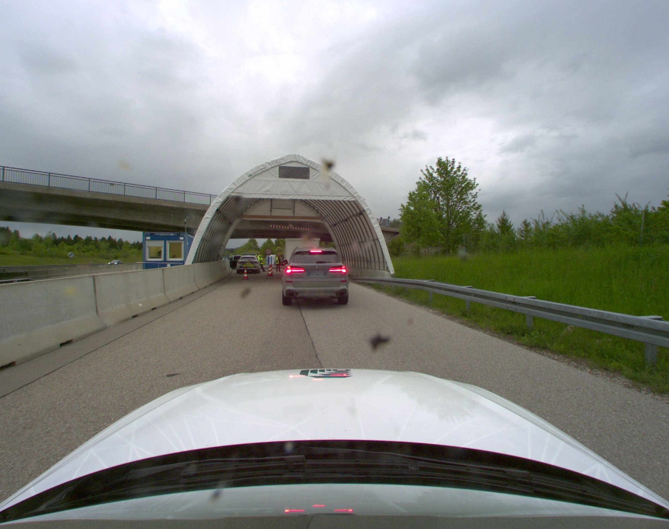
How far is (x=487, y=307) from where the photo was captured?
8.00 meters

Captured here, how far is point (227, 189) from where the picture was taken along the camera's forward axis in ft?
49.7

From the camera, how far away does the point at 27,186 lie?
79.1ft

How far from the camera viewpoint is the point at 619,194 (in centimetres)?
1595

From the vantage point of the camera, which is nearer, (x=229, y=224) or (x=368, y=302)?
(x=368, y=302)

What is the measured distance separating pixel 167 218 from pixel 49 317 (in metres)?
28.1

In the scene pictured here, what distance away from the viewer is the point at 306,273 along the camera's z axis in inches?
340

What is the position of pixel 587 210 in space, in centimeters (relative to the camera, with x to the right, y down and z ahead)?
(1306, -277, 1661)

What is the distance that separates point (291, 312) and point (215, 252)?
16337mm

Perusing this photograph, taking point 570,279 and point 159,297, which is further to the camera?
point 159,297

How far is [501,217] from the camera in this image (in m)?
58.8

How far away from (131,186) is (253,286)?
66.0 feet

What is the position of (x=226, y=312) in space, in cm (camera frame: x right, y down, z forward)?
(-286, 123, 810)

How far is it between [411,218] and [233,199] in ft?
52.7

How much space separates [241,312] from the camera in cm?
797

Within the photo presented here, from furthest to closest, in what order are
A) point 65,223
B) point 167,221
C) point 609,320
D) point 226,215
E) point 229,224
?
1. point 65,223
2. point 167,221
3. point 229,224
4. point 226,215
5. point 609,320

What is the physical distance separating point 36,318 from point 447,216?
30462 millimetres

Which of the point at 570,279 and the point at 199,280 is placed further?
the point at 199,280

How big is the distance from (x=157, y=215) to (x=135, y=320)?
86.2 ft

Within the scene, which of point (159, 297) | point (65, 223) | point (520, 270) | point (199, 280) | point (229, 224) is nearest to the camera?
point (159, 297)

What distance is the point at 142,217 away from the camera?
1130 inches

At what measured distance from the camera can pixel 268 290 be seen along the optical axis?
13.1m

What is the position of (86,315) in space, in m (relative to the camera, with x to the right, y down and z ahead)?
(-4.99, 1.01, 6.07)
